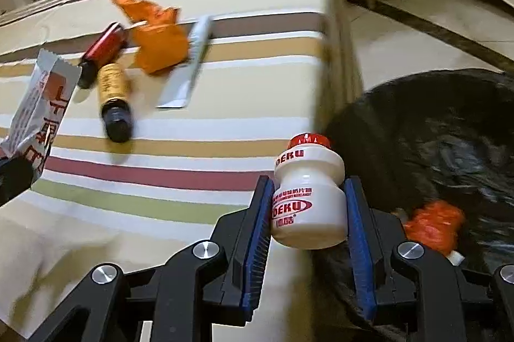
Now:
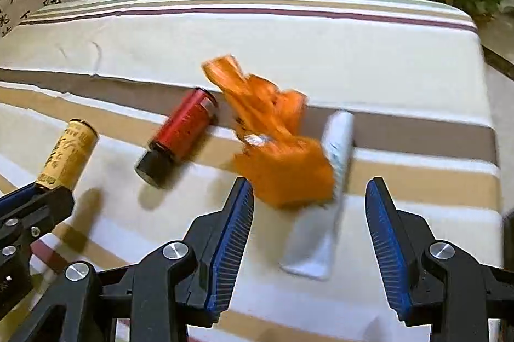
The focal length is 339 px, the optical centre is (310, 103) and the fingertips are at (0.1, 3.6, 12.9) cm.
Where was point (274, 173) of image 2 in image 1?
[148, 51]
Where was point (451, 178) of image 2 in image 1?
[278, 43]
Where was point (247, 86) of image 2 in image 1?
[136, 3]
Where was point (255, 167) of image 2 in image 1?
[143, 57]
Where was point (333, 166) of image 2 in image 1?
[192, 43]
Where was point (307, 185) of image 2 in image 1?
[170, 53]
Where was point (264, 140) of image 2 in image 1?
[139, 25]
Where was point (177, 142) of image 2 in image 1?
[100, 55]
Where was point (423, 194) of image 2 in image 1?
[256, 54]
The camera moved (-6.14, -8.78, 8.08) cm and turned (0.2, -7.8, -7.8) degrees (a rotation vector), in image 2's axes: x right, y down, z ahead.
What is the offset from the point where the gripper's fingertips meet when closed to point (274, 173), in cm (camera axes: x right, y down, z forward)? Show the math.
Same point in image 1: (148, 51)
Lens distortion: too large to triangulate
Estimated depth ≈ 14.9 cm
Right of the camera = (x − centre x) × depth ÷ focal length = (274 − 310) × 14.9 ÷ 339 = -1.6 cm
Down from the camera = (y − centre y) × depth ÷ focal length = (173 − 103) × 14.9 ÷ 339 = 3.1 cm
Offset = (right, down, depth) − fingertips = (-1.6, 3.1, 14.9) − (0.1, 3.6, 12.9) = (-1.7, -0.5, 2.0) cm
Between the fingers? no
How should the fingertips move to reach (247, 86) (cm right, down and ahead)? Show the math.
Same point in image 1: (136, 3)
Lens distortion: too large to triangulate
Estimated depth ≈ 16.9 cm
Right of the camera = (x − centre x) × depth ÷ focal length = (247 − 310) × 16.9 ÷ 339 = -3.1 cm
Down from the camera = (y − centre y) × depth ÷ focal length = (86 − 103) × 16.9 ÷ 339 = -0.8 cm
Offset = (right, down, depth) − fingertips = (-3.1, -0.8, 16.9) − (0.1, 3.6, 12.9) = (-3.2, -4.4, 4.0) cm
Between the fingers? no
